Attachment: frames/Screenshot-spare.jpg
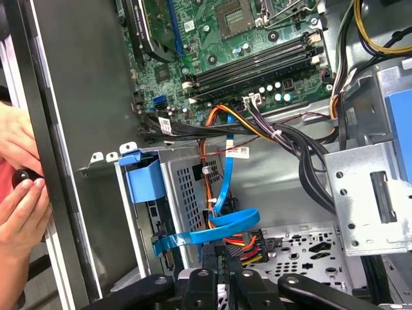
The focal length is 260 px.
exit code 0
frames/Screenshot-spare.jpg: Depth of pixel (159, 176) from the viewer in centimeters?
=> about 20.6 cm
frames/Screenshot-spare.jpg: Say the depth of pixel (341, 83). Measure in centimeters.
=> about 26.0 cm
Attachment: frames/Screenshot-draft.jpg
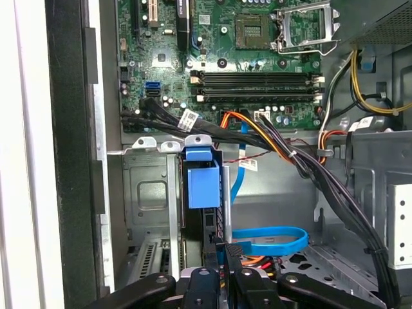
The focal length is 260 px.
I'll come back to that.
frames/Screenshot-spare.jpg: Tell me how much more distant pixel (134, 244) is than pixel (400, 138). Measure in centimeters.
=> about 8.6 cm
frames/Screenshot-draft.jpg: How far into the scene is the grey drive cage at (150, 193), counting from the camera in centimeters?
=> about 31.5 cm
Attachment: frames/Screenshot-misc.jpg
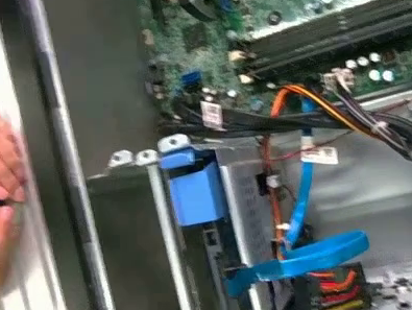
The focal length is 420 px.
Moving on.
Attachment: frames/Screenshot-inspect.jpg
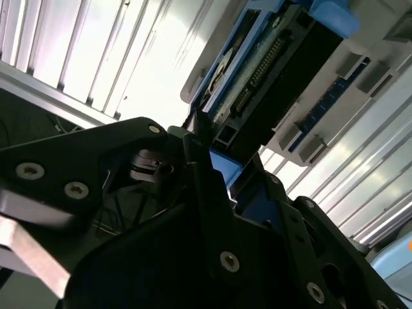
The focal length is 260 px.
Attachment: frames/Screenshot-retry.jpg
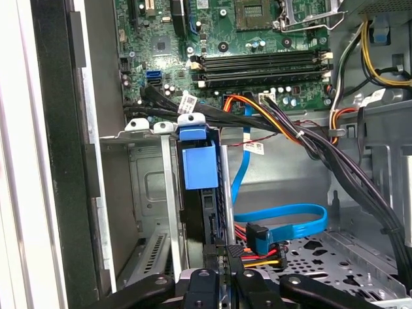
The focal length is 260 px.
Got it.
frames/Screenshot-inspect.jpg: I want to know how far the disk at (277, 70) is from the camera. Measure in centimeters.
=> about 10.8 cm
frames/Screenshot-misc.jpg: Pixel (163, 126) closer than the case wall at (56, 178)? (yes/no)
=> no
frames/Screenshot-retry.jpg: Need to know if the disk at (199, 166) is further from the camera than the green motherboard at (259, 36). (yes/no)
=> no
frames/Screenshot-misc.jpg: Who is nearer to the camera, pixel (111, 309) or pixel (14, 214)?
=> pixel (111, 309)
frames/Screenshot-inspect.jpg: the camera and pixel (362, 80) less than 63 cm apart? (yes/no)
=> yes
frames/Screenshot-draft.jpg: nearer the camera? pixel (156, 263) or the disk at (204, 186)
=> the disk at (204, 186)
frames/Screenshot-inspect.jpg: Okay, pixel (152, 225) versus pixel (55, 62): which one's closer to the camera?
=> pixel (152, 225)
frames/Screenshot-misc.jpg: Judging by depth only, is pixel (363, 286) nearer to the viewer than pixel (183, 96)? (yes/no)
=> yes
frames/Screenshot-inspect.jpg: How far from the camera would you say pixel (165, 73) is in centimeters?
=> about 32.1 cm
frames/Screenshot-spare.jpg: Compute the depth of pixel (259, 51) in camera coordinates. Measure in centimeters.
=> about 29.4 cm
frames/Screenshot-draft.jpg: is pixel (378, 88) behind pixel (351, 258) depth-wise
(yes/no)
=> yes
